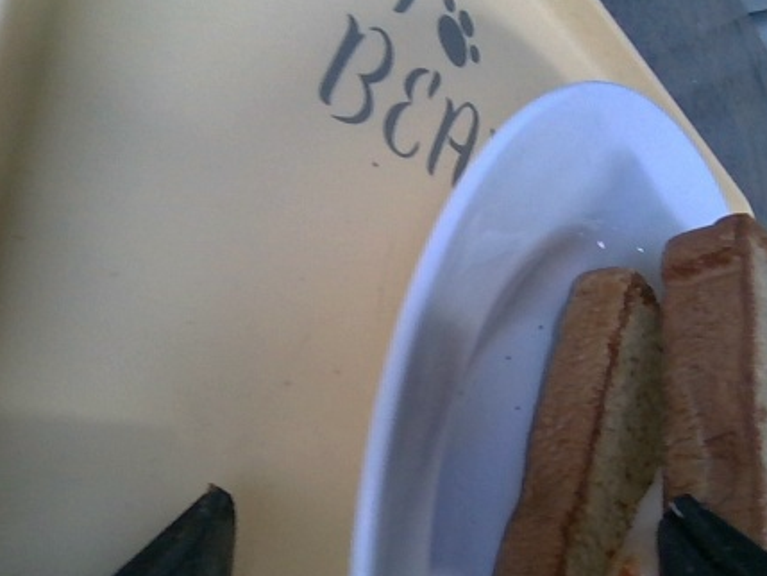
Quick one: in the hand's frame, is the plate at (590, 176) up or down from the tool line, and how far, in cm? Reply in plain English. For the arm to point straight at the plate at (590, 176), its up/down shift in the gripper's own frame is 2.8cm up.
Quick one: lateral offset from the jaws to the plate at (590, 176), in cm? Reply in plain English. The arm's lateral step to align the jaws with the plate at (590, 176) is 3.6cm to the right.
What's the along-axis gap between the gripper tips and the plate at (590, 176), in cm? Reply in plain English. Ignoring sideways offset, the plate at (590, 176) is ahead of the fingertips along the gripper's pointing direction by 7.5cm.
